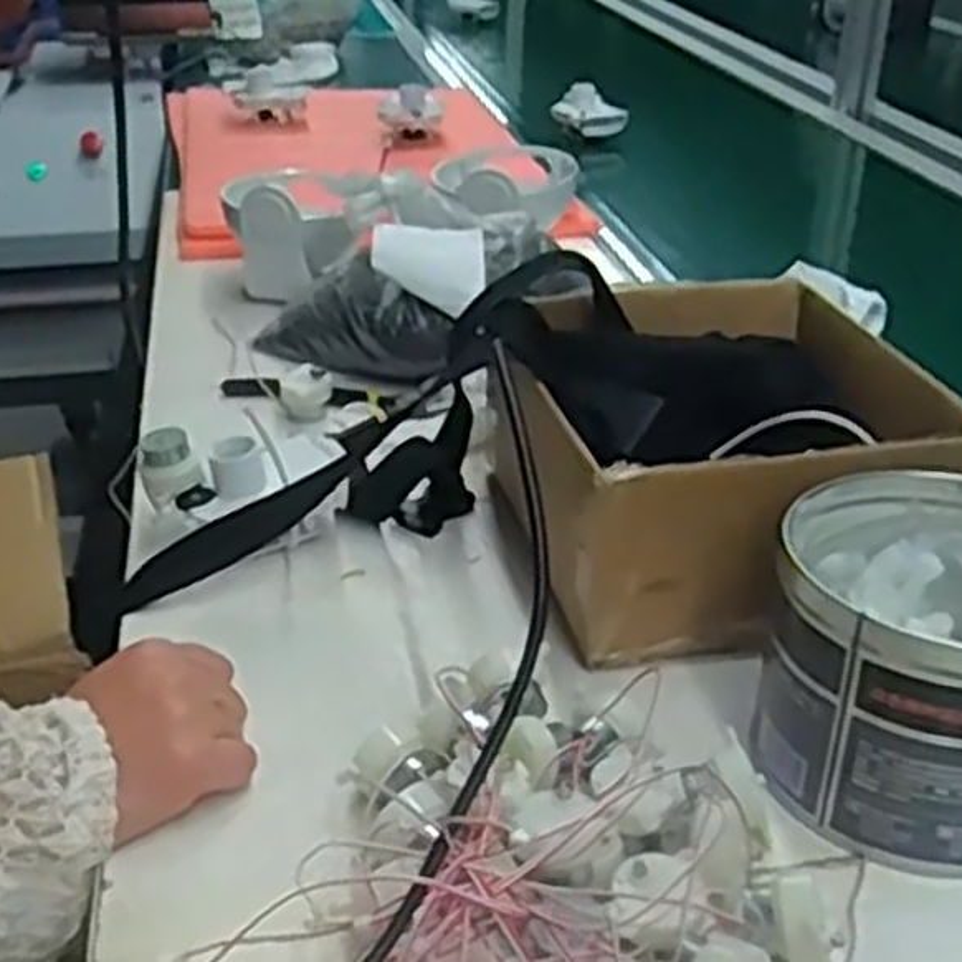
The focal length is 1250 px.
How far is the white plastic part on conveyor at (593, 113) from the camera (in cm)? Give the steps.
Endpoints: (566, 90), (620, 133)
Actual size ≈ 7.9 cm
Size in the image = √((620 - 566)² + (133 - 90)²) = 69 px
Depth = focal length · actual size / size in the image = 1250 · 7.9 / 69 = 143.1 cm
